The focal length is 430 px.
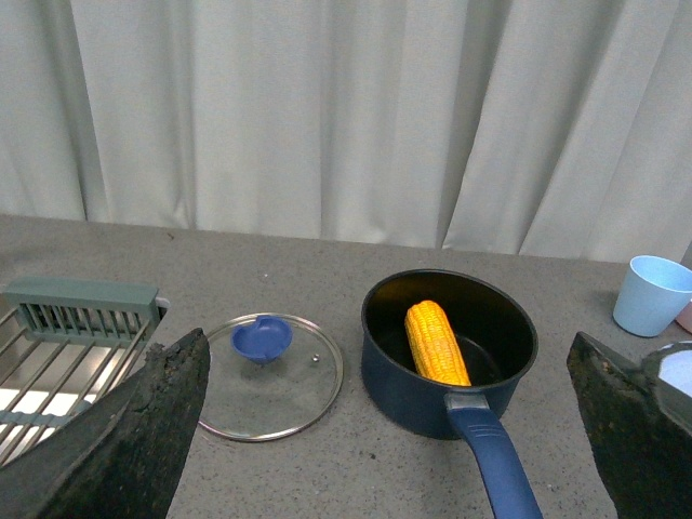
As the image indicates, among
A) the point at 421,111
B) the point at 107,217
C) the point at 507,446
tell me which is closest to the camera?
the point at 507,446

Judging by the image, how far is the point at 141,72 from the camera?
1.907ft

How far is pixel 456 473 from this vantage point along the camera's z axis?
0.382m

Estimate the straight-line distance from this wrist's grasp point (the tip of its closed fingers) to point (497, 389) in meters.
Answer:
0.296

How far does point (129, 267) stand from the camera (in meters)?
0.623

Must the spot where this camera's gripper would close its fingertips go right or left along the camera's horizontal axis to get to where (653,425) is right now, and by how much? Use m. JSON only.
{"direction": "right", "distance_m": 0.042}

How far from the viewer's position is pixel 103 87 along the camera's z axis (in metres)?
0.583

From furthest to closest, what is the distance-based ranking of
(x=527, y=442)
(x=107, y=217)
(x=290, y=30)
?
(x=107, y=217), (x=290, y=30), (x=527, y=442)

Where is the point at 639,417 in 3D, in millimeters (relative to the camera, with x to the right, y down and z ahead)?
(52, 27, 76)

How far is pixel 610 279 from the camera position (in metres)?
0.664

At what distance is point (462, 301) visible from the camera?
0.497 metres

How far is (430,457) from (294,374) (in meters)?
0.163

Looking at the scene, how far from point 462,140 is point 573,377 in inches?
22.46

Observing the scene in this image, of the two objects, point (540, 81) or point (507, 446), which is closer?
point (507, 446)

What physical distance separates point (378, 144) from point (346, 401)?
368mm

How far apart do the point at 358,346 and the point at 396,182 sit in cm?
26.3

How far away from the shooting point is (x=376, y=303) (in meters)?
0.466

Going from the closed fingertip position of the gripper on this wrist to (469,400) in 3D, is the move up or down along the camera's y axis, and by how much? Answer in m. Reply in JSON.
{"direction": "down", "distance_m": 0.091}

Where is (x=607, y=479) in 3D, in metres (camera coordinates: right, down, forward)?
(0.053, 0.043, 0.087)

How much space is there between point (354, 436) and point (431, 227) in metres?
0.377

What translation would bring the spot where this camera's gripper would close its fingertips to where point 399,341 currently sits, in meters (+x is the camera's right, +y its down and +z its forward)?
(0.053, 0.069, 0.406)

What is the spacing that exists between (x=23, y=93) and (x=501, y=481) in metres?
0.756

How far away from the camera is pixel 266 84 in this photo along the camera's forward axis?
1.896ft

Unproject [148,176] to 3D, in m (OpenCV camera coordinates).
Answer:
(-0.306, -0.139, 0.667)

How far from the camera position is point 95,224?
71.3 cm
